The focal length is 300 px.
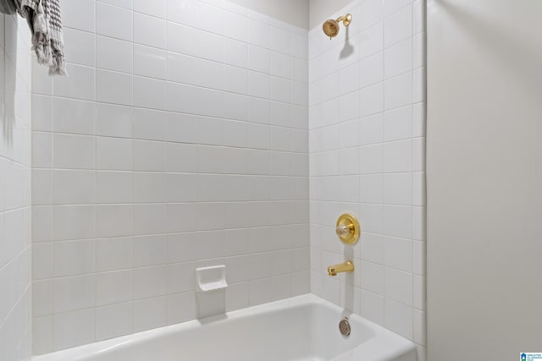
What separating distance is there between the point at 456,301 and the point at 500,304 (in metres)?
0.15

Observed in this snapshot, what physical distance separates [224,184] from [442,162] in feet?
3.42

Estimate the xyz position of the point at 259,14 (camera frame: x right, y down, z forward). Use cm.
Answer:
(-7, -98, 176)

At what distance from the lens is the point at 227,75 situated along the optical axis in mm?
1654

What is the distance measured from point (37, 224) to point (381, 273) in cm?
152

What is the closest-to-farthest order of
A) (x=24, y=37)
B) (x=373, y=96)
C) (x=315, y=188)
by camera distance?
(x=24, y=37) → (x=373, y=96) → (x=315, y=188)

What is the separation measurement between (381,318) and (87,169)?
152cm

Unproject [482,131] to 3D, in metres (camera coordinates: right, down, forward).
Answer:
(0.77, -0.18, 1.10)

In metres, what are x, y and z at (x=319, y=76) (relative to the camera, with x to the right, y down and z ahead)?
(0.30, -0.65, 1.86)

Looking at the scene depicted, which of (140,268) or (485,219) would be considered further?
(140,268)

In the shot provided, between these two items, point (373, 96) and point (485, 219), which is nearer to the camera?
point (485, 219)

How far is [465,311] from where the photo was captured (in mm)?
1149

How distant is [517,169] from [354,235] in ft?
2.53

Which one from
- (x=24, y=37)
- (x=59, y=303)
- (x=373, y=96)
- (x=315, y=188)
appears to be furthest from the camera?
(x=315, y=188)

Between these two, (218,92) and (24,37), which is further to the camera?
(218,92)

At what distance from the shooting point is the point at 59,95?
125 cm

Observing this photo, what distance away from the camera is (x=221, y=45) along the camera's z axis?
5.37 feet

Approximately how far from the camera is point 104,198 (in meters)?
1.33

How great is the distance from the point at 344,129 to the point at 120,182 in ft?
3.86

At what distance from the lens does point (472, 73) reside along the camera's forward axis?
113 centimetres

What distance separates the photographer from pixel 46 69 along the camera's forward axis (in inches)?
48.5

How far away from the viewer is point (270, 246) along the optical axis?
1.78m

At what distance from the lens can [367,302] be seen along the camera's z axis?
5.00 ft
